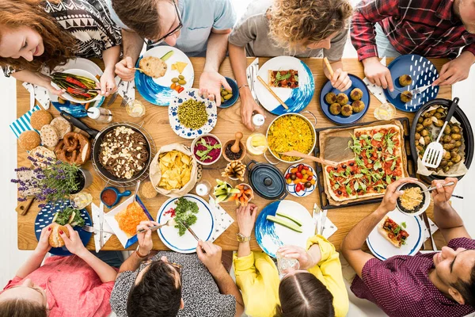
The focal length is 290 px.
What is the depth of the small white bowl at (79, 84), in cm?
196.0
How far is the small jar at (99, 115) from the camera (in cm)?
198.3
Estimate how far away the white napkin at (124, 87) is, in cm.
208.2
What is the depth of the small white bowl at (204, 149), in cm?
195.5
